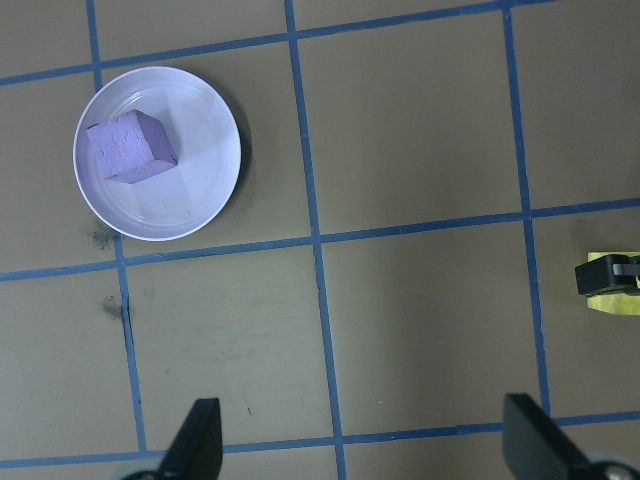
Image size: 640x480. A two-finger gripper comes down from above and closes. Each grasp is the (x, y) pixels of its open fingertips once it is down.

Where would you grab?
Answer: [[121, 186], [145, 110]]

